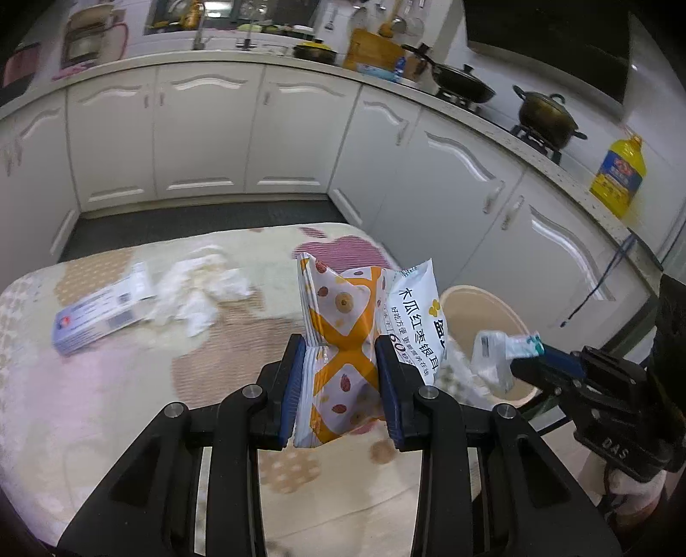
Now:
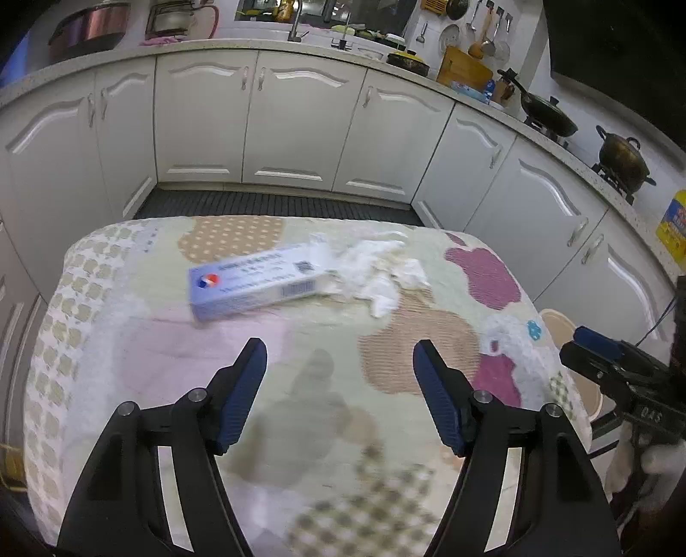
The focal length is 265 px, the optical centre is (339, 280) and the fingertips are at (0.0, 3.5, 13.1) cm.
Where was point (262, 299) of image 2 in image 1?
[97, 332]
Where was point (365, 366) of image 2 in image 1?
[176, 386]
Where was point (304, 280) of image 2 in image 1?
[122, 311]
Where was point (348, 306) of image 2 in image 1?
[168, 328]
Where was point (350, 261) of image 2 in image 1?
[167, 284]
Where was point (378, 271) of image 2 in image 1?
[192, 290]
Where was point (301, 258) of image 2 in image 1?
[126, 290]
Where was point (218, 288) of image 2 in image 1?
[69, 327]
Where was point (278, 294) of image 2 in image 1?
[107, 326]
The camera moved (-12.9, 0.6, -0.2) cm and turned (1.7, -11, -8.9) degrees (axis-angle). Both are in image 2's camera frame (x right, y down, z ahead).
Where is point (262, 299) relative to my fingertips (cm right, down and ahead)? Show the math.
Same point in image 1: (97, 332)
Lens distortion: too large to triangulate
Depth ~ 19.8 cm
Right of the camera ~ -6.0 cm
Down from the camera ~ 1.5 cm
Offset = (right, down, depth) - fingertips = (-6.0, 1.5, 19.8) - (0.0, 3.5, 13.1) = (-6.0, -2.0, 6.7) cm
Between the fingers? no
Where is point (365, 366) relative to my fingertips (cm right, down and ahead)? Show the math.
Same point in image 1: (176, 386)
Lens distortion: too large to triangulate
Depth ~ 19.5 cm
Right of the camera ~ 2.0 cm
Down from the camera ~ 6.6 cm
Offset = (right, down, depth) - fingertips = (2.0, 6.6, 19.5) - (0.0, 3.5, 13.1) = (2.0, 3.1, 6.4) cm
Between the fingers? no
